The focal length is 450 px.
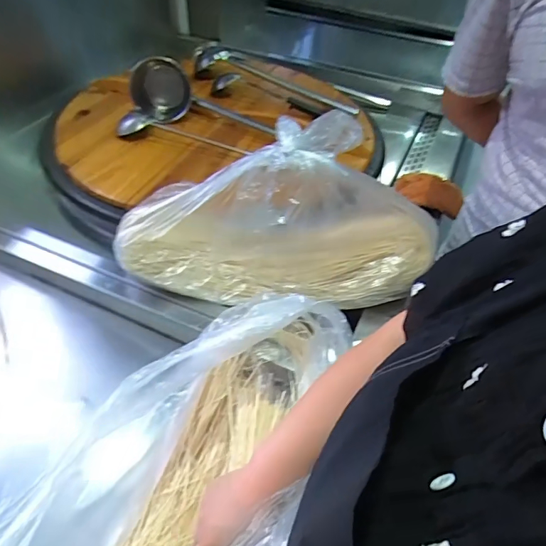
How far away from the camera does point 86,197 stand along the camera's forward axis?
2.939 feet

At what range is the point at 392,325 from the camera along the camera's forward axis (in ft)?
1.43

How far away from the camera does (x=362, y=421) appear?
0.30m

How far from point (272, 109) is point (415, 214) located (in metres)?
0.57

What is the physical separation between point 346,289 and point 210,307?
0.719 feet

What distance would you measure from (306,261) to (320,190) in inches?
5.22

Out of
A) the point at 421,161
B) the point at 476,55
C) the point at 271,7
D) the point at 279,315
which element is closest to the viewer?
the point at 279,315

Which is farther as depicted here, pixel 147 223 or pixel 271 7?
pixel 271 7

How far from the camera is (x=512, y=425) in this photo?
20.1cm

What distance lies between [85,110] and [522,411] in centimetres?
118.8

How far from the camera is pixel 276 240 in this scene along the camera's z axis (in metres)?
0.75

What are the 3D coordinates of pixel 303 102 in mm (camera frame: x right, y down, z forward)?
(80, -453, 1185)

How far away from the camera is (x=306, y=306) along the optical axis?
56.3cm

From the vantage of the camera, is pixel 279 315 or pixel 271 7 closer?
pixel 279 315

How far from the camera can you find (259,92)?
1218 millimetres

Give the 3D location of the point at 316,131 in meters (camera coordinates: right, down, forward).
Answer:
(0.066, -0.212, 0.670)

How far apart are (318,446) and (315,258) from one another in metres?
0.38

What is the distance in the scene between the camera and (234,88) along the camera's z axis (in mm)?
1208

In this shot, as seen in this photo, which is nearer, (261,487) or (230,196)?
(261,487)

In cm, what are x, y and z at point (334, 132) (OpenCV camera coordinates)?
(9.5, -21.7, 68.9)

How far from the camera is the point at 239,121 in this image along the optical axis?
1.08m

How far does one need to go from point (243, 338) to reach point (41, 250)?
0.49 meters

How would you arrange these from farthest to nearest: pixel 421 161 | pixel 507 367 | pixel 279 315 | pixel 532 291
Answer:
pixel 421 161 → pixel 279 315 → pixel 532 291 → pixel 507 367
